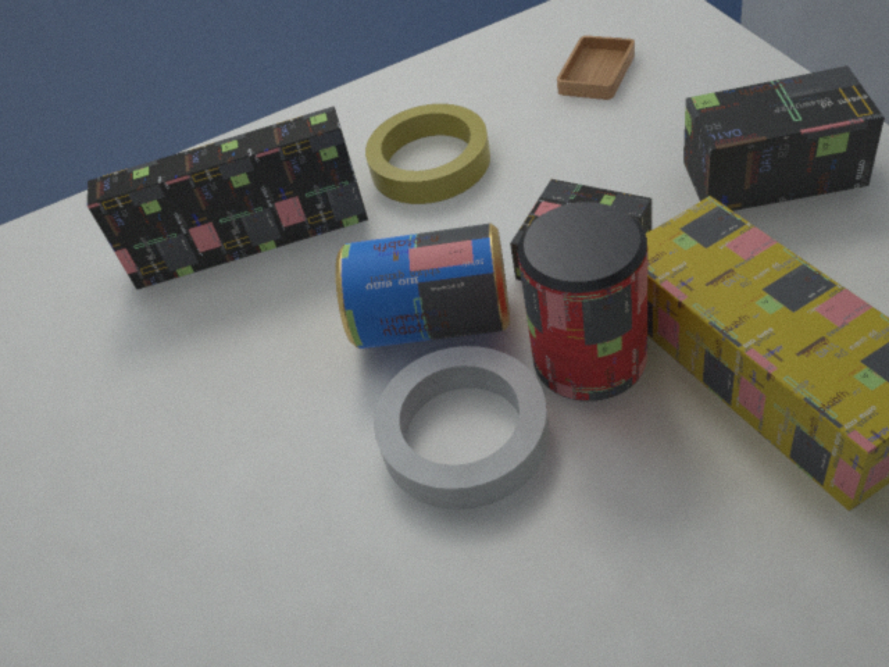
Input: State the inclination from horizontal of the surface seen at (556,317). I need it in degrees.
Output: 90 degrees.
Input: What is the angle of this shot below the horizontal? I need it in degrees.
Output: 48 degrees.
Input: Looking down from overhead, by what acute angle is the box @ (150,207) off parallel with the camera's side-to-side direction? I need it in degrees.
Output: 14 degrees.
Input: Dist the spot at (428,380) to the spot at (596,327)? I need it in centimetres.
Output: 12.3 centimeters.
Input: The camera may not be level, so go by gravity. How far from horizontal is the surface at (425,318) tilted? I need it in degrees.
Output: 80 degrees.
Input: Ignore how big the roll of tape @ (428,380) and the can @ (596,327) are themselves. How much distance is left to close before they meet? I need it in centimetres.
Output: 0.8 centimeters.
